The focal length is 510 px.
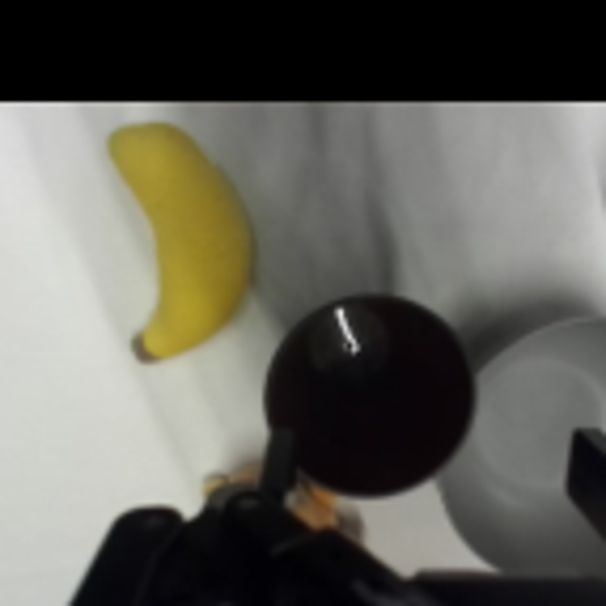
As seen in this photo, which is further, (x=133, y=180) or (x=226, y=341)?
(x=226, y=341)

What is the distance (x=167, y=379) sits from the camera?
0.36m

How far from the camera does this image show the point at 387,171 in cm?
34.0

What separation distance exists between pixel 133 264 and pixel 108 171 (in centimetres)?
5.8

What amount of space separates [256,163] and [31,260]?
159 mm

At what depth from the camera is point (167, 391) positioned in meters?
0.36

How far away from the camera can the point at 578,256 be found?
0.34 meters

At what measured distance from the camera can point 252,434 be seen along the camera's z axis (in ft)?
1.19

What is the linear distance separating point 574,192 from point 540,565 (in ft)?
0.81

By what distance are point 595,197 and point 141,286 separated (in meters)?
0.30

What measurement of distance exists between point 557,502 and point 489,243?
19.1 centimetres

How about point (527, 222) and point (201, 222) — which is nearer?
point (201, 222)

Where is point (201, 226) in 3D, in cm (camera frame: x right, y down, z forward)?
(-5.7, -4.2, 30.7)

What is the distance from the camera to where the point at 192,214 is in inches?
12.04

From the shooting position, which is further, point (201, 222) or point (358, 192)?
point (358, 192)

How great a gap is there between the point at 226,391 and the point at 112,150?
16.4cm

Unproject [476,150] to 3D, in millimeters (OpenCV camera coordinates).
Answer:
(111, -97, 336)

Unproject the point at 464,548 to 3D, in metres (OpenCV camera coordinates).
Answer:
(0.122, 0.187, 0.361)

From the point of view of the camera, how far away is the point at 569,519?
0.33m

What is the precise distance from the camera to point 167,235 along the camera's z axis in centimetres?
31.2

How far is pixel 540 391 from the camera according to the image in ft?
1.12
